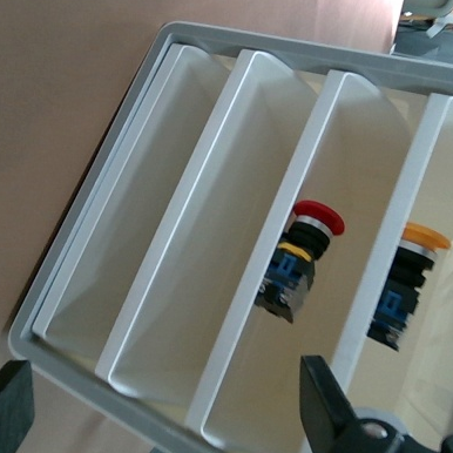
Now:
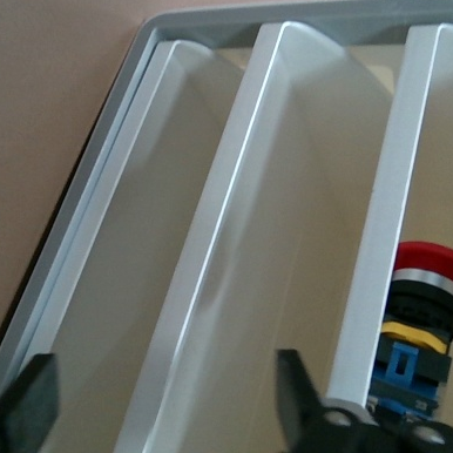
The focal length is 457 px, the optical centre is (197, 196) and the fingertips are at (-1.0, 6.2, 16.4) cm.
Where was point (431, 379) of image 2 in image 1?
[299, 272]
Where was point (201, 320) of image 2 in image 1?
[181, 234]
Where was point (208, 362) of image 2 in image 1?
[182, 259]
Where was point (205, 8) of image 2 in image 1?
[207, 26]
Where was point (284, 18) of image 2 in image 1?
[258, 47]
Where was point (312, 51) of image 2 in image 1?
[273, 69]
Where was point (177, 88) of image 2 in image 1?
[182, 77]
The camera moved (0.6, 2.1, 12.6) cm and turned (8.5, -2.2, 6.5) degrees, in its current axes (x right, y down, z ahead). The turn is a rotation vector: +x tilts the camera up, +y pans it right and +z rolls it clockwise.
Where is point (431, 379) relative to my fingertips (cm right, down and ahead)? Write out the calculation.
Match in image 1: (299, 272)
Lens distortion: small
With the camera's turn undone = (299, 272) rotated by (-8.5, 2.2, -6.5) degrees = (334, 331)
Parallax in x = 334 - 431 = -97 px
Pixels from centre = 334 - 197 = 137 px
Depth = (focal length * move right - pixels from centre * move ahead) / parallax = (457 * 0.6 - 137 * 12.6) / (-97) = (274.2 - 1726.2) / (-97) = -1452 / (-97) = 15.0 cm
Right of the camera = (x - centre x) * depth / focal length = (431 - 197) * 15.0 / 457 = 7.7 cm
Down from the camera = (y - centre y) * depth / focal length = (379 - 196) * 15.0 / 457 = 6.0 cm
From the fingertips = (right, down, depth) - fingertips = (7.7, 6.0, 15.0) - (-1.0, 6.2, 16.4) = (8.7, -0.2, -1.4) cm
If I closed now, would that point be between the fingertips? no
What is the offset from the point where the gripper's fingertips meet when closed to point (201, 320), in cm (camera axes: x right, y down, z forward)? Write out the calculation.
Match in image 1: (181, 234)
Lens distortion: small, but there's too little parallax to triangulate reliably
Depth by eye ≈ 19.5 cm
Right of the camera = (x - centre x) * depth / focal length = (201 - 197) * 19.5 / 457 = 0.2 cm
Down from the camera = (y - centre y) * depth / focal length = (320 - 196) * 19.5 / 457 = 5.3 cm
From the fingertips = (right, down, depth) - fingertips = (0.2, 5.3, 19.5) - (-1.0, 6.2, 16.4) = (1.2, -0.9, 3.1) cm
If I closed now, would that point be between the fingertips? no
